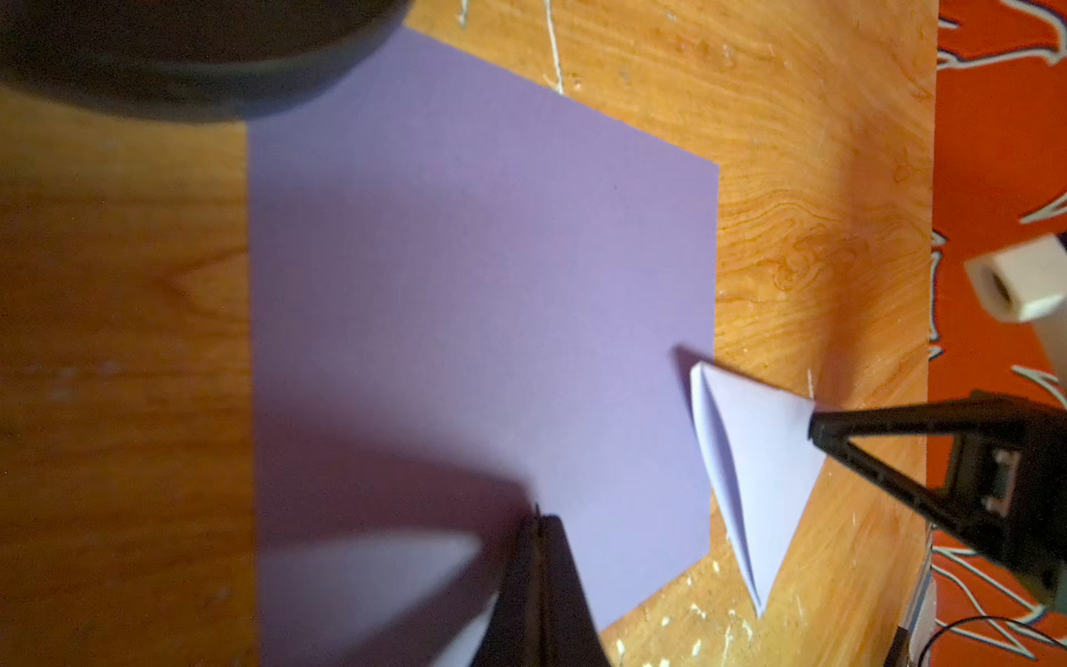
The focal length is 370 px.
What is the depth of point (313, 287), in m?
0.067
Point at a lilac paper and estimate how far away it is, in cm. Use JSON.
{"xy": [483, 237], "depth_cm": 8.7}
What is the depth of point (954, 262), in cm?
48.2
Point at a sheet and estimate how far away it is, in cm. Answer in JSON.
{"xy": [761, 454], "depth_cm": 17.8}
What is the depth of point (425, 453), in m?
0.080
